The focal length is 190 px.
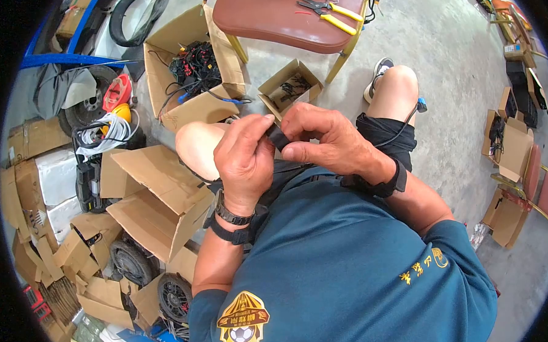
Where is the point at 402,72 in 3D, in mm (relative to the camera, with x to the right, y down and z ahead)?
(303, -242, 327)

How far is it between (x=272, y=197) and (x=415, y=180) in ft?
0.964

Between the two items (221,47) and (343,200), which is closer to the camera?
(343,200)

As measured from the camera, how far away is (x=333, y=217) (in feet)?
0.815

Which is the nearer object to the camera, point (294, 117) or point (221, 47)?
point (294, 117)

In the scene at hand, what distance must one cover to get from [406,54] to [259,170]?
1.029 metres

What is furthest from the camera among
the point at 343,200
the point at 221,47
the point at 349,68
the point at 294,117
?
the point at 349,68

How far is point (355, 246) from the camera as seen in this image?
186mm

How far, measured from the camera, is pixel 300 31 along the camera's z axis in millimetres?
344

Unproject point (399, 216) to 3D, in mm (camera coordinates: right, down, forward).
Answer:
(206, 74, 252)

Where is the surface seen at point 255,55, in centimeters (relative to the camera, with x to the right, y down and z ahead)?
(-9.3, -54.7, 76.8)

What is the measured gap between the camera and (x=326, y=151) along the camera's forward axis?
8.58 inches

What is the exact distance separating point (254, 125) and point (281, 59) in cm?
72.2

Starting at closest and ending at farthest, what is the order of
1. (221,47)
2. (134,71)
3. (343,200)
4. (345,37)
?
(343,200) → (345,37) → (221,47) → (134,71)

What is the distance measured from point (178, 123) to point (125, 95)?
60.3 centimetres

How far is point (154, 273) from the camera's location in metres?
0.986

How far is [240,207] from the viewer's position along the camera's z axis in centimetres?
26.7

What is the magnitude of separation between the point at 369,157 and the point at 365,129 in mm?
238

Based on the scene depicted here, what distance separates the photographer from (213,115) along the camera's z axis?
2.138ft

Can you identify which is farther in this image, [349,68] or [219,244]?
[349,68]

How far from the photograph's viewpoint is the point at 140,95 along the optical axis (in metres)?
0.904

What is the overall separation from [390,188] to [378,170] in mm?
43

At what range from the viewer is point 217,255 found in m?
0.286
